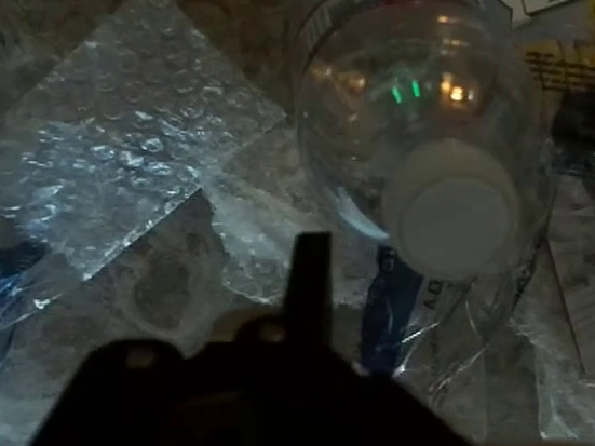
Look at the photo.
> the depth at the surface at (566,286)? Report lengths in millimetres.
The camera is 391 mm from the surface at (566,286).
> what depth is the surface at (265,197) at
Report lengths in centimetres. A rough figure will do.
Around 35 cm.
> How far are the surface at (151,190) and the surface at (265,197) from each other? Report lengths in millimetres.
The distance is about 55 mm.
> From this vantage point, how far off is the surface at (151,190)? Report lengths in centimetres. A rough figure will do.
Estimated at 37 cm.
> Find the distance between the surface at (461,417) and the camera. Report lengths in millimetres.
Roughly 450 mm from the viewpoint.
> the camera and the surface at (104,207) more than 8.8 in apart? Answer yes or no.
yes
